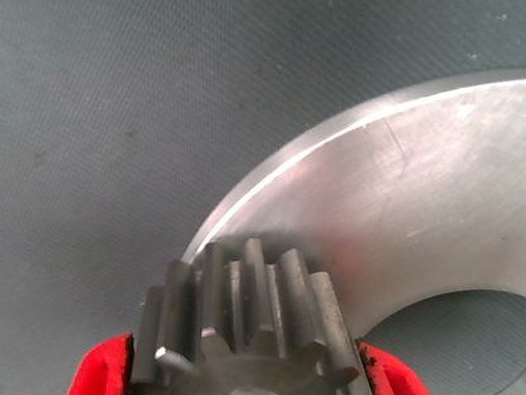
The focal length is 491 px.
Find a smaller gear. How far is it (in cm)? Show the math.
Position in the image: (247, 371)
Edges: (135, 362), (359, 355)
Size in the image = sqrt((359 - 135)^2 + (362 - 355)^2) = 224 px
Real size ≈ 3.7 cm
Distance from the camera = focal length * real size / size in the image = 491 * 3.7 / 224 = 8.1 cm
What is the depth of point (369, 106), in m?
0.09
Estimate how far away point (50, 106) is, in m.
0.09
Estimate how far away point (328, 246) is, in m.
0.10
